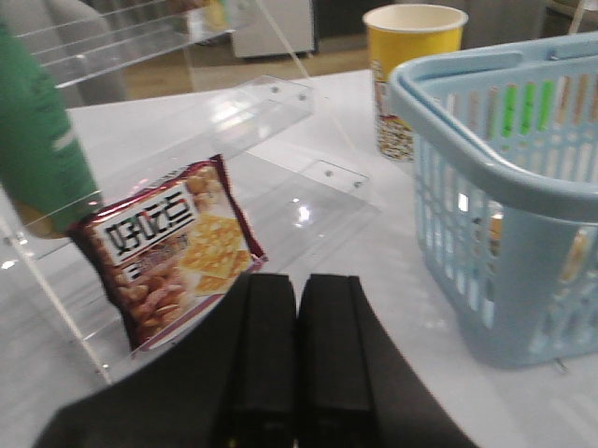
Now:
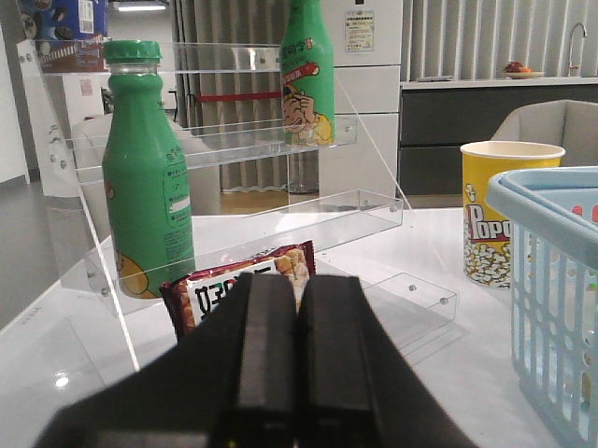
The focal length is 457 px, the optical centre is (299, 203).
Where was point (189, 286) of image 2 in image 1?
[97, 226]
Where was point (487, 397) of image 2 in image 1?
[395, 273]
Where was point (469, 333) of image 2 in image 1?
[381, 212]
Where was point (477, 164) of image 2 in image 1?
[383, 39]
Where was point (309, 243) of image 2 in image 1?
[219, 156]
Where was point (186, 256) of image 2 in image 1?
[86, 191]
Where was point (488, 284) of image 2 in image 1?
[398, 158]
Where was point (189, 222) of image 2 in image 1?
[79, 156]
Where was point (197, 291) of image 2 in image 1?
[108, 230]
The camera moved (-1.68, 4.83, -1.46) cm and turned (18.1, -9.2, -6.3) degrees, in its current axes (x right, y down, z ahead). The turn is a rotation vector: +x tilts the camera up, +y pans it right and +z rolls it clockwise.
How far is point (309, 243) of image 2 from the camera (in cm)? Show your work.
In image 1: (219, 156)
Lens distortion: small
Without the rotation = (219, 156) rotated by (-18.1, 9.2, 6.3) degrees = (291, 297)
Disparity in y = 297 - 243 = 54 px
Pixels from centre = 297 - 203 = 94 px
Depth = (focal length * move down - pixels from centre * move ahead) / disparity = (457 * 4.83 - 94 * (-1.46)) / 54 = (2207.31 - (-137.24)) / 54 = 2344.55 / 54 = 43.4 cm
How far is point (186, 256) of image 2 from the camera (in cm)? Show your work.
In image 1: (86, 191)
Lens distortion: small
Without the rotation = (86, 191) rotated by (-18.1, 9.2, 6.3) degrees = (159, 316)
Disparity in y = 316 - 256 = 60 px
Pixels from centre = 316 - 203 = 113 px
Depth = (focal length * move down - pixels from centre * move ahead) / disparity = (457 * 4.83 - 113 * (-1.46)) / 60 = (2207.31 - (-164.98)) / 60 = 2372.29 / 60 = 39.5 cm
